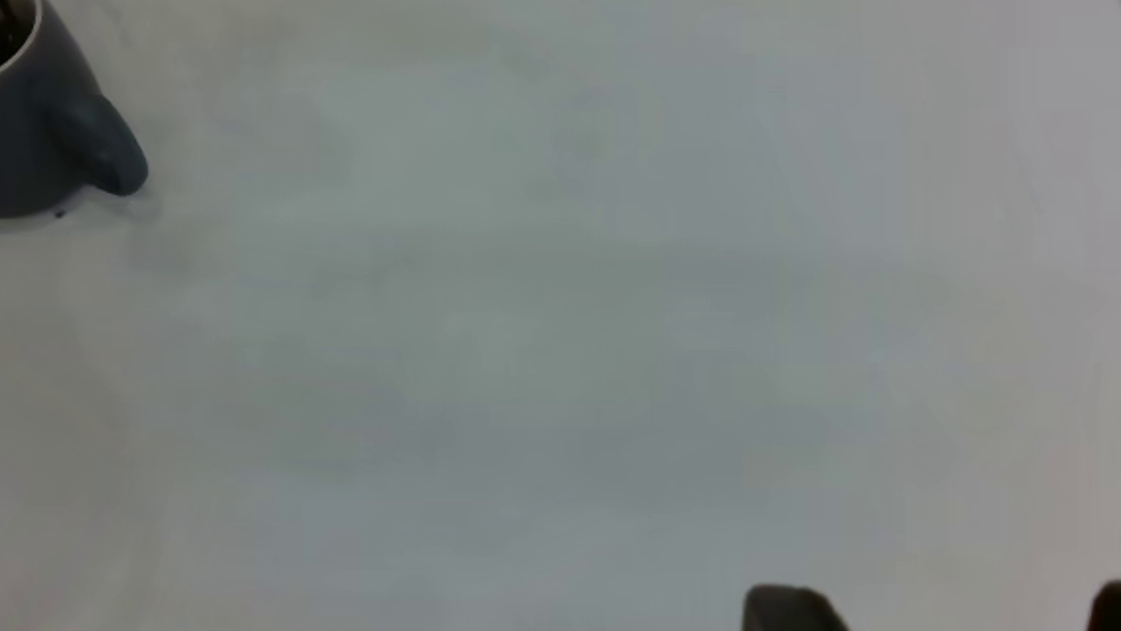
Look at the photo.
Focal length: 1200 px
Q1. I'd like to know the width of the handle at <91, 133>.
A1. 2.7 centimetres

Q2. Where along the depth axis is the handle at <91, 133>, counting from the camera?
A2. 50.8 centimetres

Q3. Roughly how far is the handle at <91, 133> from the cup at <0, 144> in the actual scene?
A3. 3.8 centimetres

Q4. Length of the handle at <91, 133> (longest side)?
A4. 5.6 centimetres

